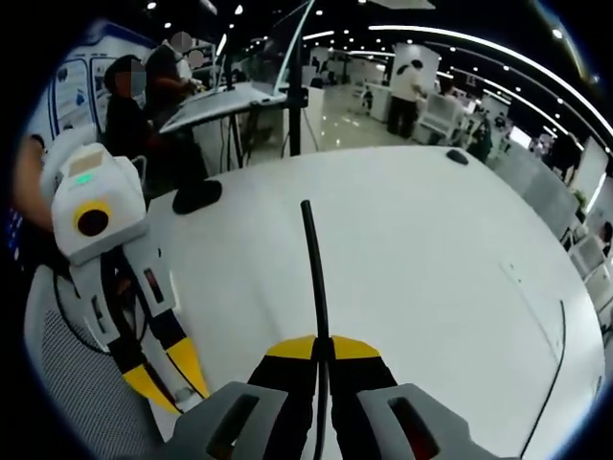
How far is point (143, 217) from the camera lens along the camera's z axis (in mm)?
100

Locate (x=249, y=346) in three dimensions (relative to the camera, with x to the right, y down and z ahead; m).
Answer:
(-0.067, 0.111, 0.179)

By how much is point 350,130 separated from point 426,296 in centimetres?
319.0

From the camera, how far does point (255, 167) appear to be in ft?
1.357

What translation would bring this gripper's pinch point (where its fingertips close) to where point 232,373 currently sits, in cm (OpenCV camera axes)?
(-8.6, 7.3, 3.1)

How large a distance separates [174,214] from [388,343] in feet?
1.268

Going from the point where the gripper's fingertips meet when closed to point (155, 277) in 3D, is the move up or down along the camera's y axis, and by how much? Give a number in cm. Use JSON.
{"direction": "up", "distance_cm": 3.4}

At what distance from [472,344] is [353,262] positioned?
0.676ft

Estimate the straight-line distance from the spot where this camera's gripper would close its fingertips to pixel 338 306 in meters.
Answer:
0.096

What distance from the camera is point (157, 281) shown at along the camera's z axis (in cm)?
10.8

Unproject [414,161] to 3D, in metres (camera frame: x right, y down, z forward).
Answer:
(0.287, -0.221, 0.509)

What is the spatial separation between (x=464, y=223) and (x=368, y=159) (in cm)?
27.9

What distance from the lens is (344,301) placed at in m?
0.222

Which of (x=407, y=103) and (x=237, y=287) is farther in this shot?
(x=407, y=103)

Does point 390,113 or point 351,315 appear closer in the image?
point 351,315

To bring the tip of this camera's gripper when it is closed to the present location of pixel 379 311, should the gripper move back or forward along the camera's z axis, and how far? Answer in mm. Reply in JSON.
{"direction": "forward", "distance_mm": 89}

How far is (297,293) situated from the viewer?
0.740 feet

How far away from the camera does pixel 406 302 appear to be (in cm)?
22.3

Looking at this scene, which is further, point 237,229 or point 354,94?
point 354,94

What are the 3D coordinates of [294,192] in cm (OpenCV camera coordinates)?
(-3.7, -8.1, 35.5)

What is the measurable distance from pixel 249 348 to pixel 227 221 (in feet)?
0.639

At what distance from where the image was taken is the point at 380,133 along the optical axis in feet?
9.521

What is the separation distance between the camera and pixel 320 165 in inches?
16.92

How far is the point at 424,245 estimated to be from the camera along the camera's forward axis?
0.288m

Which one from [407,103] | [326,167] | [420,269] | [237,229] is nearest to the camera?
[420,269]

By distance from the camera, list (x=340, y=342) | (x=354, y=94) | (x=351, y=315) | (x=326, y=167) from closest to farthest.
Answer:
(x=340, y=342)
(x=351, y=315)
(x=326, y=167)
(x=354, y=94)

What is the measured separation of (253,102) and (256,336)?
38.7cm
